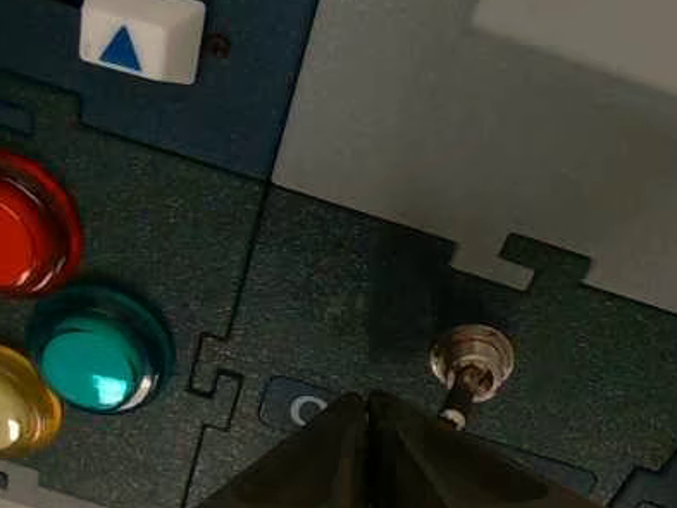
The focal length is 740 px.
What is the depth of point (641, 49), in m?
0.118
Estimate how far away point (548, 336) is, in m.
0.146
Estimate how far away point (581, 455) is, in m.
0.159
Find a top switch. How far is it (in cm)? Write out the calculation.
Pixel: (142, 24)
Opposite edges: (81, 14), (199, 46)
Size in the image = sqrt((199 - 81)^2 + (46 - 14)^2) = 122 px
Actual size ≈ 2.0 cm
Depth = focal length * actual size / size in the image = 740 * 2.0 / 122 = 12.1 cm
